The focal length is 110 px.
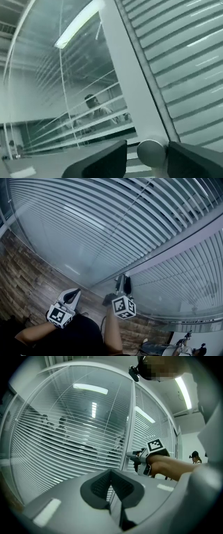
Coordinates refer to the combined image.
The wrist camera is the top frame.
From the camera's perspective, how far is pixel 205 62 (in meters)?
0.100

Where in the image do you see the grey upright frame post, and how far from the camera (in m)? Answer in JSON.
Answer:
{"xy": [123, 47], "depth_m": 0.146}

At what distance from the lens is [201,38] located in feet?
0.337

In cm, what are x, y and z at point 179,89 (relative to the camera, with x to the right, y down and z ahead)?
(8.4, 0.0, 11.9)

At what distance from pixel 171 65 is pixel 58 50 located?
318mm

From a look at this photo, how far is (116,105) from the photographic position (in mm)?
189

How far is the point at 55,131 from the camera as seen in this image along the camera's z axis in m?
0.323

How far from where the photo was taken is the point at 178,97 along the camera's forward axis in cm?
11.9

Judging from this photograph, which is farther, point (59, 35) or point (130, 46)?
point (59, 35)

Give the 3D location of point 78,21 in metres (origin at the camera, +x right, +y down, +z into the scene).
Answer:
(-0.094, -0.176, 0.278)

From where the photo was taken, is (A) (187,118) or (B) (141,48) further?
(B) (141,48)

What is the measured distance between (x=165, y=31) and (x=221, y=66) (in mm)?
91

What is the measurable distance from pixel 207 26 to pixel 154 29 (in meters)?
0.076

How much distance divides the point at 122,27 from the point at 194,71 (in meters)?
0.117

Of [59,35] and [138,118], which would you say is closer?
[138,118]

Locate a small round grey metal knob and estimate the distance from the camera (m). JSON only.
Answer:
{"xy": [150, 153], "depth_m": 0.093}

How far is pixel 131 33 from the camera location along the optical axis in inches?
6.41

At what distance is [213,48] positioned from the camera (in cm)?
9.3

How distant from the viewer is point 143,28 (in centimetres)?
15.4
